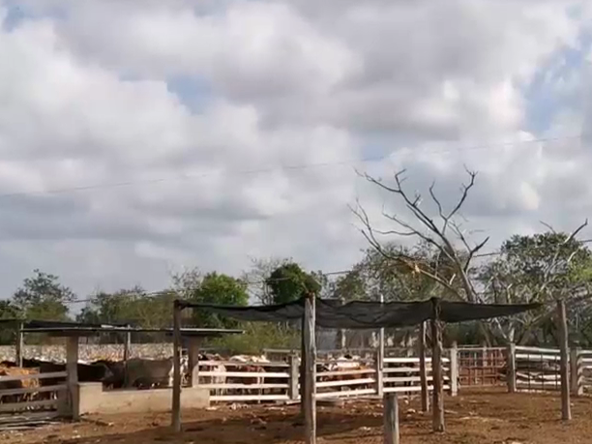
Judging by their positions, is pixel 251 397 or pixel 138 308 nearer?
pixel 251 397

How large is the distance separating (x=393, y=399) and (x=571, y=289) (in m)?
28.4

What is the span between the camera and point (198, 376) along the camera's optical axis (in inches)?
776

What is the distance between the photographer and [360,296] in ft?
137

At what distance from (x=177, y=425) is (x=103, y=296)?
39.3m

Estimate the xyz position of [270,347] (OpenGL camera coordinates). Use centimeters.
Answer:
(-98, -485, -3575)

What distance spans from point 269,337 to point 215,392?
17549mm

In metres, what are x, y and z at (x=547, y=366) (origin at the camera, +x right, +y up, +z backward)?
(7.32, -4.19, -26.69)

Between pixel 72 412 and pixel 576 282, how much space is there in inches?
879

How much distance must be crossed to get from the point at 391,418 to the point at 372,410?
11100 mm

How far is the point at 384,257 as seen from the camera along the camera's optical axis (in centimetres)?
3399

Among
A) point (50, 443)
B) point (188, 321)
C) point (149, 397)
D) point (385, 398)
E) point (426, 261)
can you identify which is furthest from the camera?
point (188, 321)

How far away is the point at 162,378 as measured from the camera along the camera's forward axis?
2068 centimetres

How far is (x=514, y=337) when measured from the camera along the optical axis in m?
33.8

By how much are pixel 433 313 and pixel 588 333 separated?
32.0m

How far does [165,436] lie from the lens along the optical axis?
47.6 ft

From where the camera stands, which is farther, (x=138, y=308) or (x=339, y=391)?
(x=138, y=308)

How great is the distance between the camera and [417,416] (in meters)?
16.6

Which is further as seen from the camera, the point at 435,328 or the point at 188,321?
the point at 188,321

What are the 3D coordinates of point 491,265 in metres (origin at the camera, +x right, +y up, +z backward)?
(7.90, -1.76, -37.11)

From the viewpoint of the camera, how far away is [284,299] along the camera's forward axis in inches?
1655

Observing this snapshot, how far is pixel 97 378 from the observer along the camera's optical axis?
20709mm

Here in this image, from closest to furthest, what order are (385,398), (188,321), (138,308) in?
(385,398) → (188,321) → (138,308)
